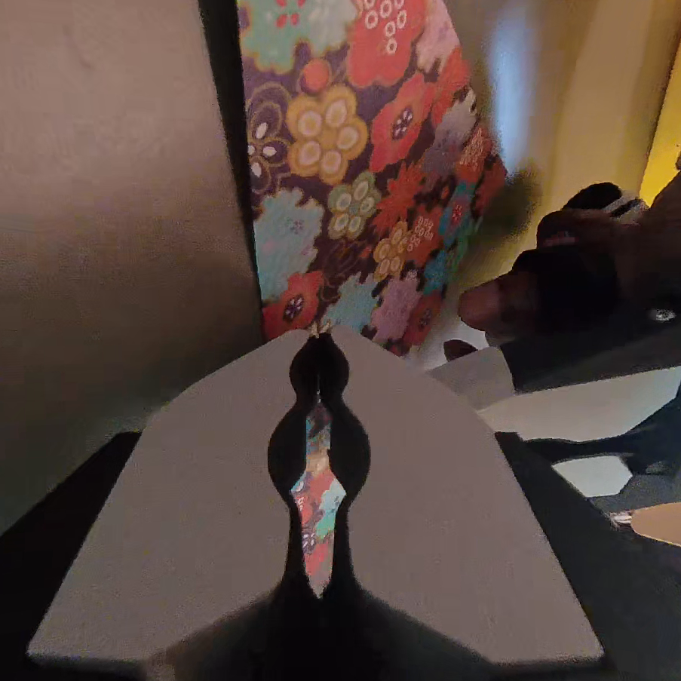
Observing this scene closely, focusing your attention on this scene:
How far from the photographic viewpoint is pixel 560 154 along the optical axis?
23.5 centimetres

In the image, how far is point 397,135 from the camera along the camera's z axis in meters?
0.14

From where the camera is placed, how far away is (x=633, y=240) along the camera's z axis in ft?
0.60

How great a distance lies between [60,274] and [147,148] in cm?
2.3

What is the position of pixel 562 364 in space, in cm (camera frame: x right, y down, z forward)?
(5.2, 0.6, 14.4)

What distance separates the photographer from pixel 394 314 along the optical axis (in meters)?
0.18

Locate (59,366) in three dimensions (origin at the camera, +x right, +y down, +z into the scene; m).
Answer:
(-0.045, 0.005, 0.096)

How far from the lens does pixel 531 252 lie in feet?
0.59

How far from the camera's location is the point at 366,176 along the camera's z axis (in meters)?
0.14

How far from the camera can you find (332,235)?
0.14m

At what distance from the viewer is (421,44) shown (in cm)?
12.7

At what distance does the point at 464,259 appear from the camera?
0.20 meters

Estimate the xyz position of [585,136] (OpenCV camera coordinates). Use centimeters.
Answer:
(9.8, -8.0, 24.9)
